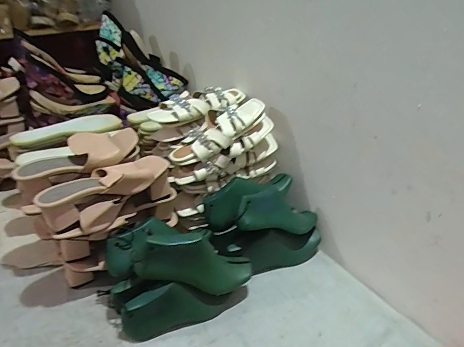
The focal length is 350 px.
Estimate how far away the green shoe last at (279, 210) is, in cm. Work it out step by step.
Edges: (239, 209), (316, 215)
Actual size ≈ 17.3 cm
Apparent size = √((316 - 239)² + (215 - 209)²) = 77 px
Depth = focal length · actual size / apparent size = 350 · 17.3 / 77 = 78.6 cm
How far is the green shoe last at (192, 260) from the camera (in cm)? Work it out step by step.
Edges: (137, 248), (252, 274)
Actual size ≈ 22.2 cm
Apparent size = √((252 - 137)² + (274 - 248)²) = 118 px
Depth = focal length · actual size / apparent size = 350 · 22.2 / 118 = 65.8 cm
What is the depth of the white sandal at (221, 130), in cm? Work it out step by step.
Edges: (181, 165), (261, 101)
Actual size ≈ 23.2 cm
Apparent size = √((261 - 181)² + (165 - 101)²) = 102 px
Depth = focal length · actual size / apparent size = 350 · 23.2 / 102 = 79.6 cm
